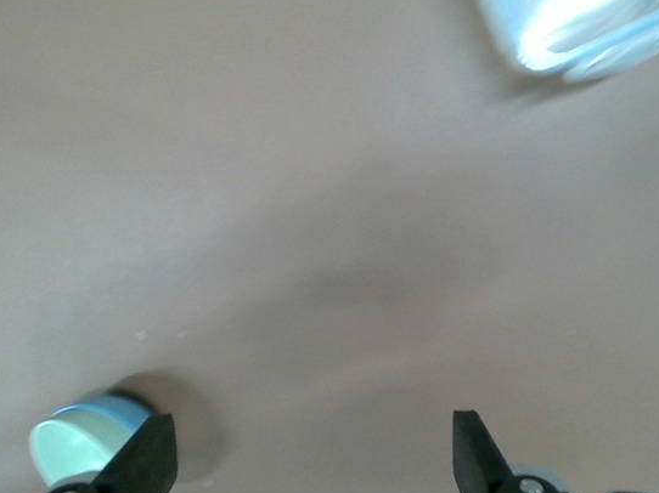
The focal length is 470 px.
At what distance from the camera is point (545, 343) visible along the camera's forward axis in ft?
1.290

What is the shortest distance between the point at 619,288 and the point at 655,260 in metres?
0.034

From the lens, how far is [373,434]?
1.492 feet

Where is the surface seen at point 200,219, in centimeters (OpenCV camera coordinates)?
(-12.0, -2.5, 44.2)

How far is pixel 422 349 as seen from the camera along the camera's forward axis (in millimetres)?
421

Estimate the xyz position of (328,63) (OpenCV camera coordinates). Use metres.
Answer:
(0.000, -0.148, 0.381)

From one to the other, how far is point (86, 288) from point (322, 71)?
327mm

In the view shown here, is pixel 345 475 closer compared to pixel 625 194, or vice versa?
pixel 625 194

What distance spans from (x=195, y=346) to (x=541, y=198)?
1.156 feet

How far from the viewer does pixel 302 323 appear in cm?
44.4

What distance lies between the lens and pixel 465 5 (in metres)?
0.347

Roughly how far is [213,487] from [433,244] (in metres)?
0.365

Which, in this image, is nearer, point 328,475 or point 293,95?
point 293,95

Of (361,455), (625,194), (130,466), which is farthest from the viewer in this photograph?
(361,455)

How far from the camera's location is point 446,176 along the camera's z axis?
1.247 ft

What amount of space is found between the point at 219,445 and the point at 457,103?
0.413m

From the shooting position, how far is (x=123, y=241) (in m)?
0.468

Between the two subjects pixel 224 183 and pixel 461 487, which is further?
pixel 224 183

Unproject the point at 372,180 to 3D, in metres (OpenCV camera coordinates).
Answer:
(0.036, -0.056, 0.395)

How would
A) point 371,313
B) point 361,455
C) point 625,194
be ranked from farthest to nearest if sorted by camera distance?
point 361,455, point 371,313, point 625,194

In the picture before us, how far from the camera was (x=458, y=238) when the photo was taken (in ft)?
1.279

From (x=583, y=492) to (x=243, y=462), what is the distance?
0.333 metres

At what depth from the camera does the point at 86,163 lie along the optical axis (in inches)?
17.97
